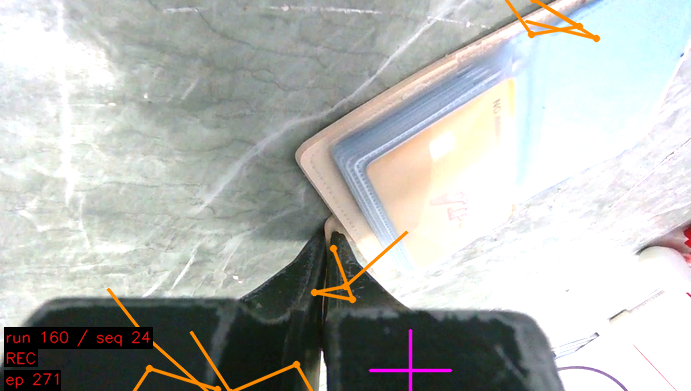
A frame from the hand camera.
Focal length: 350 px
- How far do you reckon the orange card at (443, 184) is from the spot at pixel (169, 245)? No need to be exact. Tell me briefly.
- roughly 10 cm
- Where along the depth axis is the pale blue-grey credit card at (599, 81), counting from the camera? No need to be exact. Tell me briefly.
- 13 cm.
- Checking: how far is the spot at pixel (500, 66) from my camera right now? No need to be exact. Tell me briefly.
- It's about 11 cm away.
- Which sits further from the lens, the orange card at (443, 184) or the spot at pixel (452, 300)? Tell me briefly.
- The spot at pixel (452, 300) lies farther out.
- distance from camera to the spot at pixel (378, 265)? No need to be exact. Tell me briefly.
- Roughly 17 cm.
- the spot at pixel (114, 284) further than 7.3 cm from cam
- Yes
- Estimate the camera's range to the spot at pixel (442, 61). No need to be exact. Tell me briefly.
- Approximately 11 cm.
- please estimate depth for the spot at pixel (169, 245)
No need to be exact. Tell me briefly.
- That's 12 cm.
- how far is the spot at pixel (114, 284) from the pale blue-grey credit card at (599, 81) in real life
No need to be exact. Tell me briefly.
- Around 19 cm, point to point.
